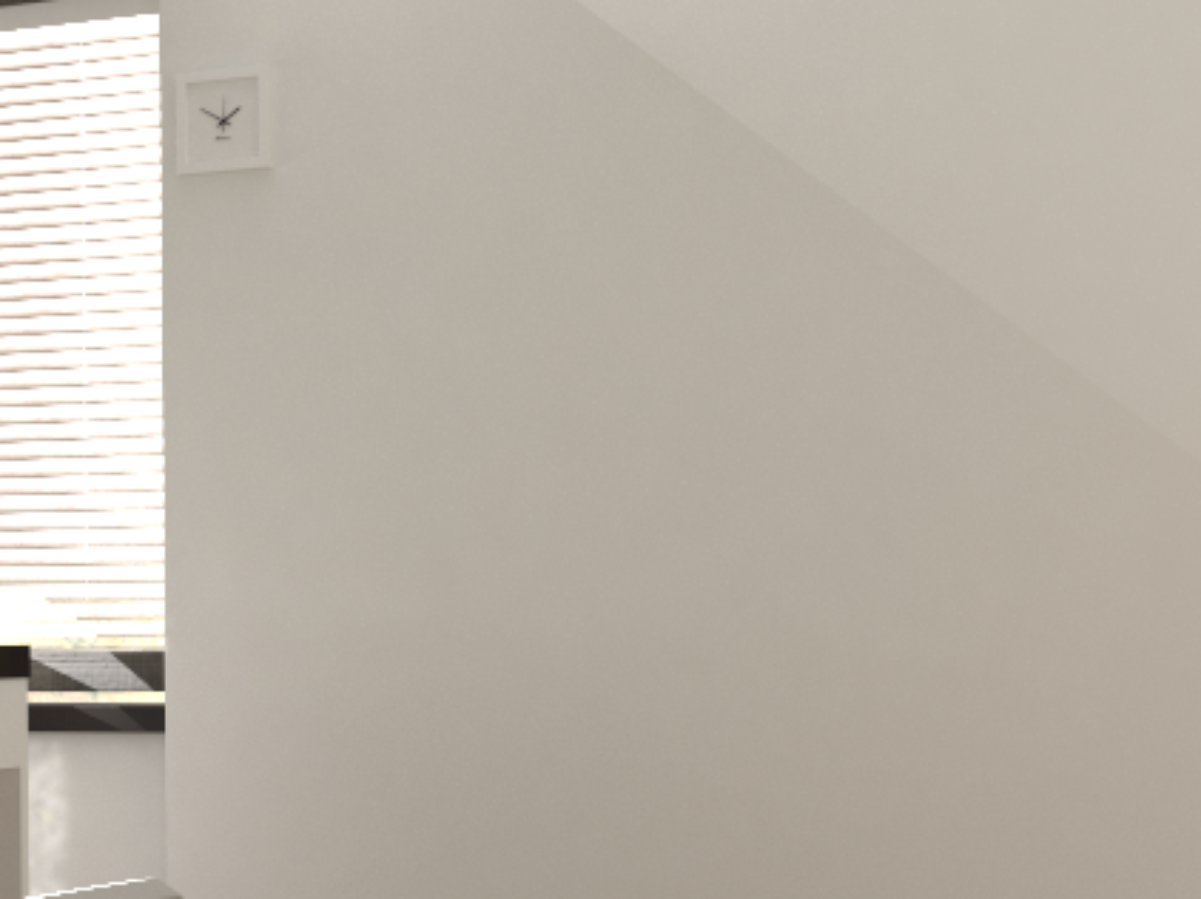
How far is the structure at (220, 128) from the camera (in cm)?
446.2
